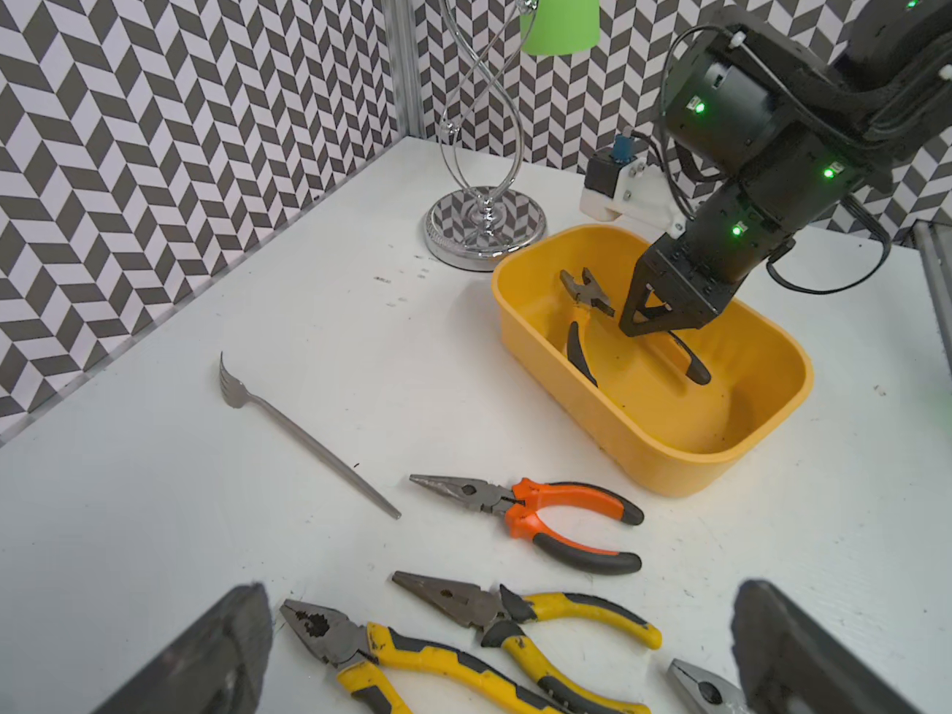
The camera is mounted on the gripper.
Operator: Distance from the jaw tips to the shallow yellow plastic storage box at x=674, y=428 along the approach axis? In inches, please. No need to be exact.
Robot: 10
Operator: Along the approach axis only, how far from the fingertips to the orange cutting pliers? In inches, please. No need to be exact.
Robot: 7
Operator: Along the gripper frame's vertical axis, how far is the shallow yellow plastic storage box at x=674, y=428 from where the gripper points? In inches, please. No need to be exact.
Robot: down: 6
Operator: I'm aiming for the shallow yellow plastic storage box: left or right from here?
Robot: right
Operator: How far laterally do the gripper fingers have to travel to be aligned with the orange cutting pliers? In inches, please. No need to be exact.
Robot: right: 1
